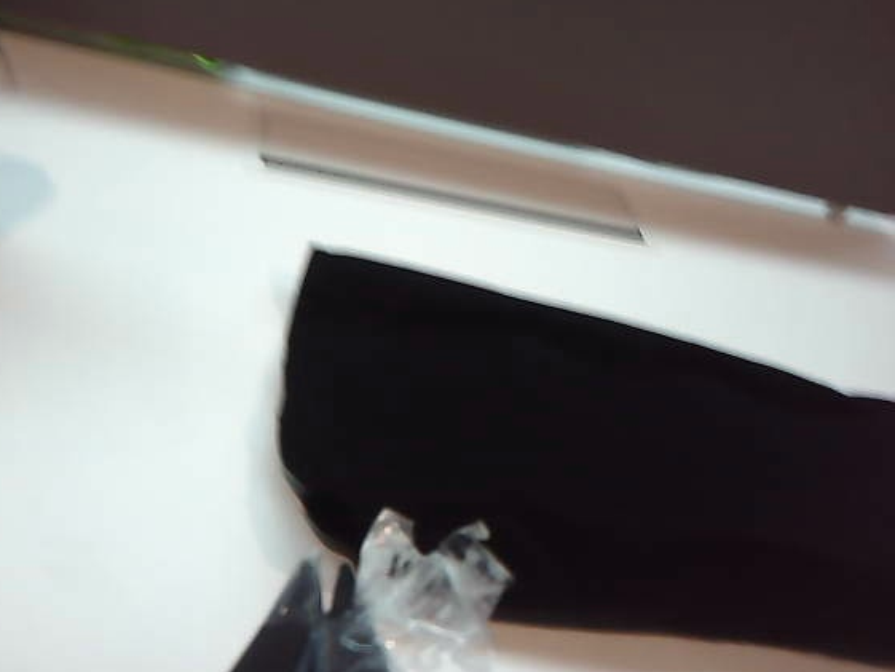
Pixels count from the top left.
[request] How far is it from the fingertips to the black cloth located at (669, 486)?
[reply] about 395 millimetres
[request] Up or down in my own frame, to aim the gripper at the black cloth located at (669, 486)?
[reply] down
